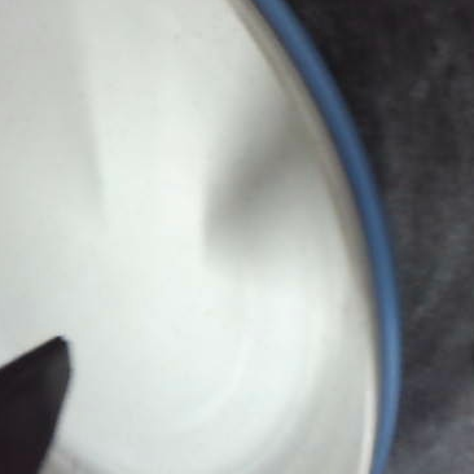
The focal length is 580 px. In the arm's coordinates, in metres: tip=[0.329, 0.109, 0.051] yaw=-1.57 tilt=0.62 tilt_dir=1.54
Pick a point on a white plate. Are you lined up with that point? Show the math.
White plate: pixel (96, 159)
Spot straight below the gripper: (322, 319)
Offset right in the picture ~ -0.071 m
Offset up in the picture ~ 0.027 m
Picture right, in the arm's axes = (cos(yaw), sin(yaw)) = (cos(-1.57), sin(-1.57)) = (0.001, -1.000)
Picture up, in the arm's axes = (-sin(yaw), cos(yaw)) = (1.000, 0.001)
Move = offset right * picture right + offset up * picture up = -0.071 * (0.001, -1.000) + 0.027 * (1.000, 0.001) = (0.027, 0.071) m
Target = tip + move = (0.329, 0.109) + (0.027, 0.071) = (0.356, 0.180) m
Length of the move = sqrt(0.027**2 + 0.071**2) = 0.076 m
Lined up (within 0.02 m)? 0.076 >= 0.02, so no
